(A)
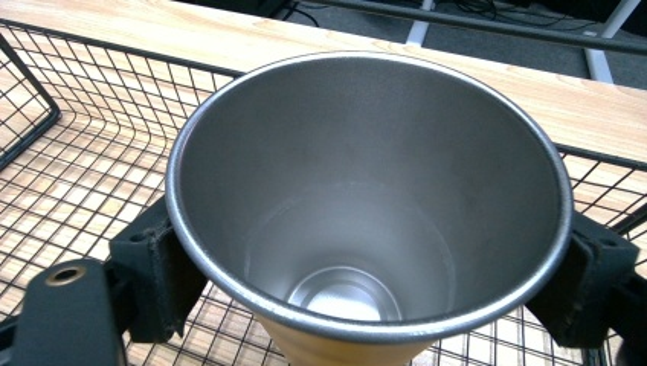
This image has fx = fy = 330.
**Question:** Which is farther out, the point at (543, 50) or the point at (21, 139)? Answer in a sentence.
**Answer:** For the point at (543, 50) versus the point at (21, 139), the deeper object is the point at (543, 50).

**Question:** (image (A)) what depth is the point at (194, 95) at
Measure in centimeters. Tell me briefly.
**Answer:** The point at (194, 95) is at a depth of 26.5 cm.

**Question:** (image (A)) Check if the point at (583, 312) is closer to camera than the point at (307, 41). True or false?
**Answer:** True.

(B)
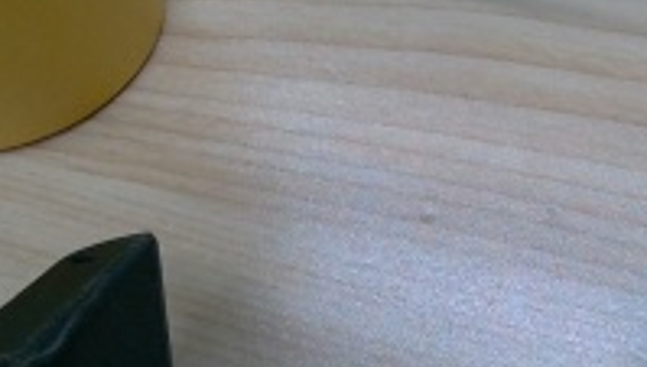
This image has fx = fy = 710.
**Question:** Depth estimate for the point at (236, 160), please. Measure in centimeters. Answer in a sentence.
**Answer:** Seen from the camera, the point at (236, 160) lies at a depth of 12.1 cm.

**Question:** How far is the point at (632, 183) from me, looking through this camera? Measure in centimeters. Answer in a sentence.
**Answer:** Measured from the camera, the point at (632, 183) is 11.3 cm away.

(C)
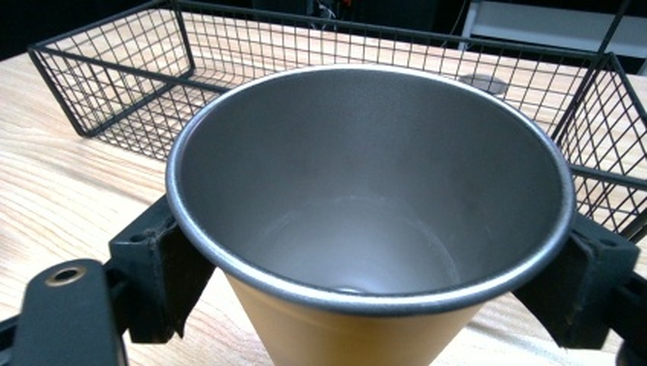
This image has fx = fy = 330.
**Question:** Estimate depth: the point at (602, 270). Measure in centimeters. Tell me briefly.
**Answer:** The depth of the point at (602, 270) is 6.1 cm.

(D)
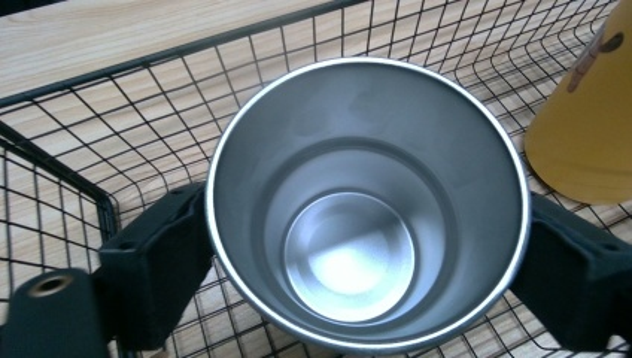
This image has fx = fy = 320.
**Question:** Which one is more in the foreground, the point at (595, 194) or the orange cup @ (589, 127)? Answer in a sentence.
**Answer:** The nearer to the camera, of the point at (595, 194) and the orange cup @ (589, 127), is the orange cup @ (589, 127).

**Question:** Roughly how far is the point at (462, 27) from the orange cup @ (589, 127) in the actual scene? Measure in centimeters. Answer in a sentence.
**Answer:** The point at (462, 27) and the orange cup @ (589, 127) are 12.3 cm apart.

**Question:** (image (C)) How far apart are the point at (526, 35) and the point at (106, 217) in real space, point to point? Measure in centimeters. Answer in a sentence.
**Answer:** The real-world distance between the point at (526, 35) and the point at (106, 217) is approximately 173.8 cm.

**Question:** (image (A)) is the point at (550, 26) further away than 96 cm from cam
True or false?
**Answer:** True.

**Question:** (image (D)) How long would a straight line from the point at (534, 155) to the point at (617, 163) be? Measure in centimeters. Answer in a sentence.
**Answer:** The actual distance between the point at (534, 155) and the point at (617, 163) is close to 3.7 cm.

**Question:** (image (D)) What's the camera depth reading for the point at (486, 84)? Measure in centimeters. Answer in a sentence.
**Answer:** The point at (486, 84) has a depth from the camera of 19.8 cm.

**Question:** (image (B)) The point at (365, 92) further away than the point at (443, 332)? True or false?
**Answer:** True.

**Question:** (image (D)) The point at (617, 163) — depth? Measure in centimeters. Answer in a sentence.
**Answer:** Looking through the camera, the point at (617, 163) is about 13.0 cm away.

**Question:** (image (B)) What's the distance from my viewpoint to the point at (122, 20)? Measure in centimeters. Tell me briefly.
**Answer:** The depth at the point at (122, 20) is 12.2 cm.

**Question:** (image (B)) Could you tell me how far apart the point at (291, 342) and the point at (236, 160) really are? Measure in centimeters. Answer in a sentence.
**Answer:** As the crow flies, the point at (291, 342) to the point at (236, 160) is 3.4 cm.

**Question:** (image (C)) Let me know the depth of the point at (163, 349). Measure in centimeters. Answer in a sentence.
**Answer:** The distance between the lens and the point at (163, 349) is 15.5 cm.

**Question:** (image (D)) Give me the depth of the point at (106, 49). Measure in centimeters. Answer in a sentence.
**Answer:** Looking through the camera, the point at (106, 49) is about 22.1 cm away.

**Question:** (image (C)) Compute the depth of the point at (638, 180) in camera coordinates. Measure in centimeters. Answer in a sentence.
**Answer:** From the lens, the point at (638, 180) is about 12.0 cm away.

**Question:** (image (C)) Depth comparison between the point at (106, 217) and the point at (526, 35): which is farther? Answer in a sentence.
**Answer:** In terms of distance to the camera, between the point at (106, 217) and the point at (526, 35) the larger belongs to the point at (526, 35).

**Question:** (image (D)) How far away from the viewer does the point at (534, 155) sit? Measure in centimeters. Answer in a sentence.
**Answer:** The estimated depth of the point at (534, 155) from the camera is 16.5 cm.

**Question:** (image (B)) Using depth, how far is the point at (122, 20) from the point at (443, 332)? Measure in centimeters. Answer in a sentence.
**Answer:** The distance separating the point at (122, 20) and the point at (443, 332) is roughly 7.2 cm.

